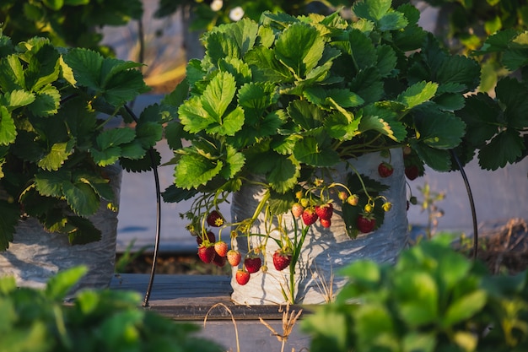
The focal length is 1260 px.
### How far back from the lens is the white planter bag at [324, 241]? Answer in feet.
Approximately 5.8 feet

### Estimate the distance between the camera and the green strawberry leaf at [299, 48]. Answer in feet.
Approximately 5.6 feet

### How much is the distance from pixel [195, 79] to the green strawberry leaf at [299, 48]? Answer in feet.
Approximately 0.6 feet

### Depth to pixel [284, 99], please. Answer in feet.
Approximately 5.8 feet

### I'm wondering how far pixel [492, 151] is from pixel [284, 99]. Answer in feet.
Approximately 1.1 feet

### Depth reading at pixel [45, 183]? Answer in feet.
Approximately 5.7 feet

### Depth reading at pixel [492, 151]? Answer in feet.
Approximately 6.2 feet

